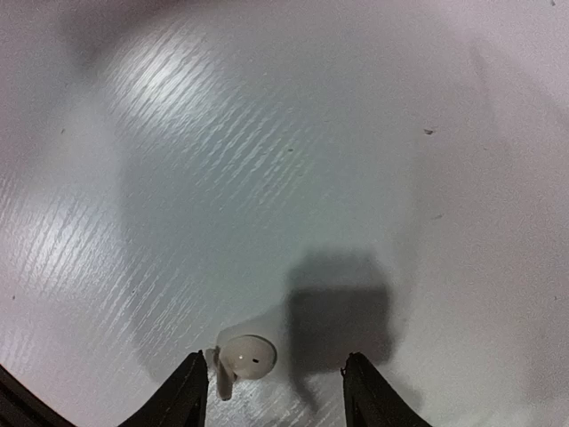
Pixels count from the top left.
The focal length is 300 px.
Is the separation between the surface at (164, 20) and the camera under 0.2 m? yep
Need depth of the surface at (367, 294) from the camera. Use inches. 4.3
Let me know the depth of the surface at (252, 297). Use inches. 4.1
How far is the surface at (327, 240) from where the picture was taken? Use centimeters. 10.6
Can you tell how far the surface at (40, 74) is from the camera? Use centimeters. 9.1
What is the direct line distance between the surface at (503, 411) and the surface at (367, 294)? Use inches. 5.5
